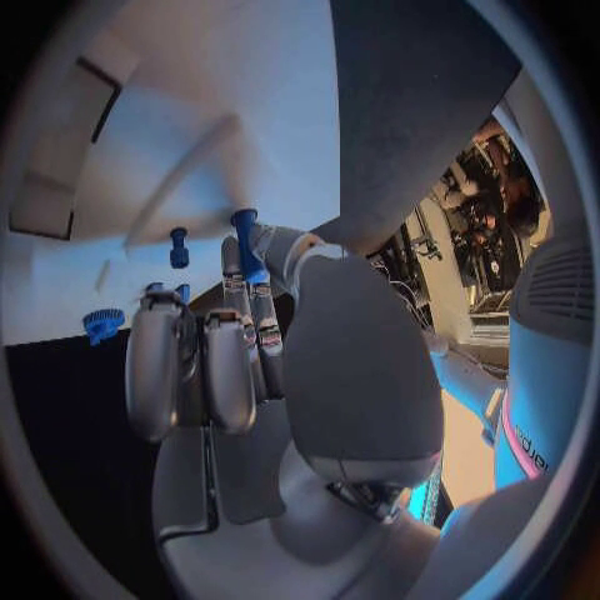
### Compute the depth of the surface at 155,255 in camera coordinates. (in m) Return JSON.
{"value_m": 0.105}

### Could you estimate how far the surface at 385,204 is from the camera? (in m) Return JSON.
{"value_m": 0.230}

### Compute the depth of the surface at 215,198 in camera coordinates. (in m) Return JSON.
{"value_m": 0.092}

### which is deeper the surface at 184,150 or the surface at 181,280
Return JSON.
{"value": "surface at 181,280"}

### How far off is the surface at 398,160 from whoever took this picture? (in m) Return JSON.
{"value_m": 0.136}

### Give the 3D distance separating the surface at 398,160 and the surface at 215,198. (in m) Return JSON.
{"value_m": 0.179}

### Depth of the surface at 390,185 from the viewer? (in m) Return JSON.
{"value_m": 0.180}

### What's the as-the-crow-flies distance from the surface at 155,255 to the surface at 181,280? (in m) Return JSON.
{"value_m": 0.067}

